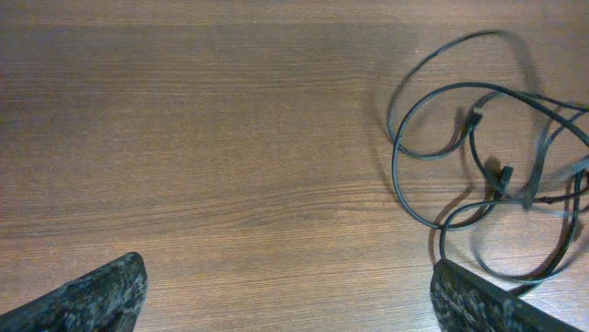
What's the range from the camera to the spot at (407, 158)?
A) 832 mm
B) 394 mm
B

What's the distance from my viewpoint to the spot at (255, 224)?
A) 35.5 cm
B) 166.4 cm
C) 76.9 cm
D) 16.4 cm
A

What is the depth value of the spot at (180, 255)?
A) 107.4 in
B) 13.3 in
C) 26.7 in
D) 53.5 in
B

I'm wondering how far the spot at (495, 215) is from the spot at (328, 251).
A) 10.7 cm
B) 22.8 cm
B

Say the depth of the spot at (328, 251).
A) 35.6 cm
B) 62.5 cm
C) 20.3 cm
A

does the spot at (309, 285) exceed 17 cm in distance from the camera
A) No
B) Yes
B

